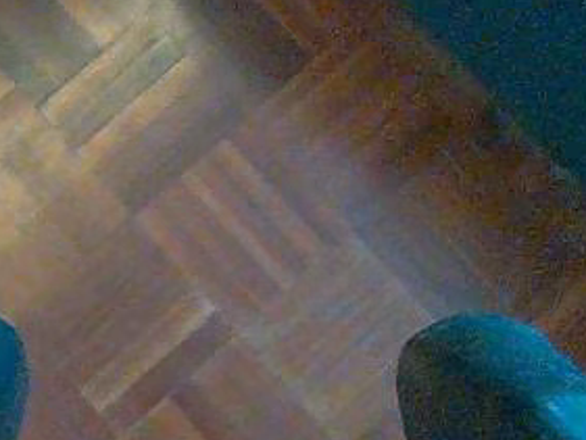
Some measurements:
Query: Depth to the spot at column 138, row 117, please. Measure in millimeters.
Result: 709 millimeters
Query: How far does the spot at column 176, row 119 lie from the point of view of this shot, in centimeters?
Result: 71.3 centimeters
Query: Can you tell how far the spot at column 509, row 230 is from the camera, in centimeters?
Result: 72.3 centimeters
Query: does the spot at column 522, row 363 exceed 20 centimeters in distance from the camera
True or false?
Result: false
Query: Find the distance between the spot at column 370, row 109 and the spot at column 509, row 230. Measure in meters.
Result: 0.152 meters
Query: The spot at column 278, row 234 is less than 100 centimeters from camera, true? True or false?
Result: true
